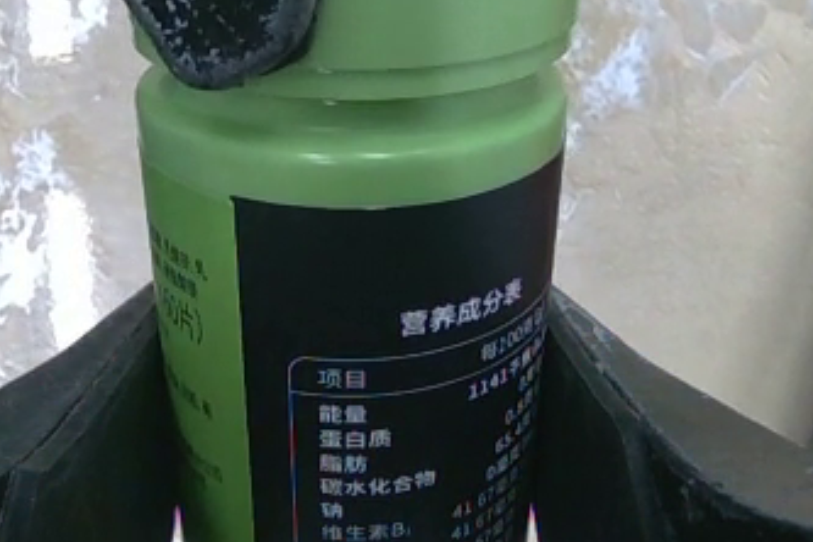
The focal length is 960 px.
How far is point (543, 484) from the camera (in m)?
0.128
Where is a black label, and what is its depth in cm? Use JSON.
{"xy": [391, 318], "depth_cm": 9.9}
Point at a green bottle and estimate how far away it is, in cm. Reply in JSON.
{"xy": [355, 206], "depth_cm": 9.4}
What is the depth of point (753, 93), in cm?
31.3
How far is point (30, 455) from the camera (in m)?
0.081
